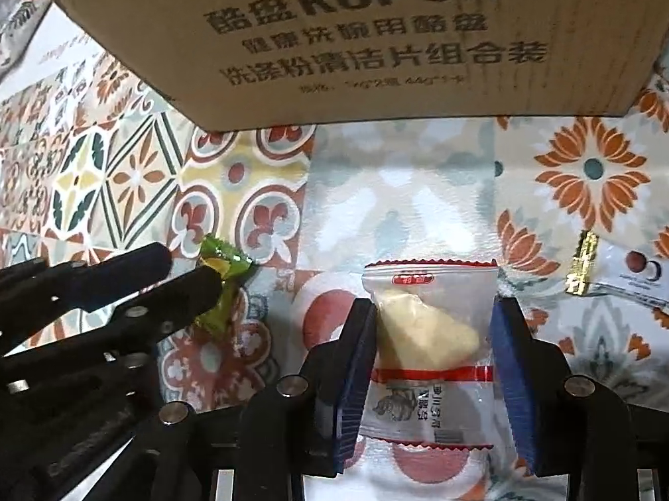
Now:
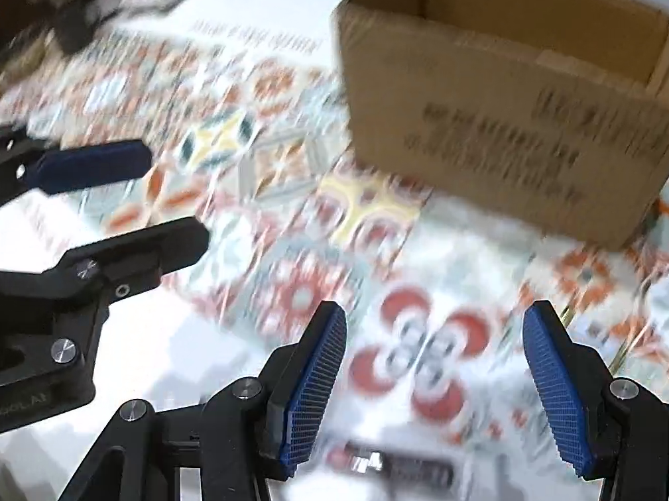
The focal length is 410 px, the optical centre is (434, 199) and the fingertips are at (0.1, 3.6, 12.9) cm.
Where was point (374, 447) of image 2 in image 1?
out of view
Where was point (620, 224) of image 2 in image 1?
[628, 68]
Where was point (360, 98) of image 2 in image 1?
[131, 50]
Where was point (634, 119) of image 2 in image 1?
out of view
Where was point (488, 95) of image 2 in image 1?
out of view
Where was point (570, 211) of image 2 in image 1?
[532, 77]
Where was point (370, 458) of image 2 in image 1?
out of view
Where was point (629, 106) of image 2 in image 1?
out of view
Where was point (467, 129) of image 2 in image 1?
[288, 20]
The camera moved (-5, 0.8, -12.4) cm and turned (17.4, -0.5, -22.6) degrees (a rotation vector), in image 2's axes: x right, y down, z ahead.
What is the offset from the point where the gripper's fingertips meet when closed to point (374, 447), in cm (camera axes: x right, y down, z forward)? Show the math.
Same point in image 1: out of view, so can't triangulate
Depth by eye ≈ 21.4 cm
Right of the camera ≈ -3.6 cm
Down from the camera ≈ 15.1 cm
Offset = (right, down, depth) - fingertips = (-3.6, 15.1, 21.4) - (0.1, 3.6, 12.9) = (-3.7, 11.5, 8.5) cm
Would closing now pinch that exact spot? no
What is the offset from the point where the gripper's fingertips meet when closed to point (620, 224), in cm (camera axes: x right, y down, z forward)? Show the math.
Same point in image 1: (628, 68)
Lens distortion: too large to triangulate
Depth by eye ≈ 27.2 cm
Right of the camera ≈ 13.3 cm
Down from the camera ≈ 1.8 cm
Offset = (right, down, depth) - fingertips = (13.3, 1.8, 27.2) - (0.1, 3.6, 12.9) = (13.2, -1.8, 14.3) cm
Would closing now pinch that exact spot? no
